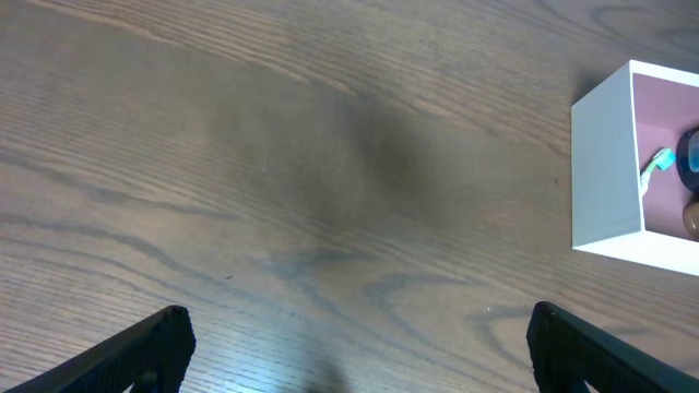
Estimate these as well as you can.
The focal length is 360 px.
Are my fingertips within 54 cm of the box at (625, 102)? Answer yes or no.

yes

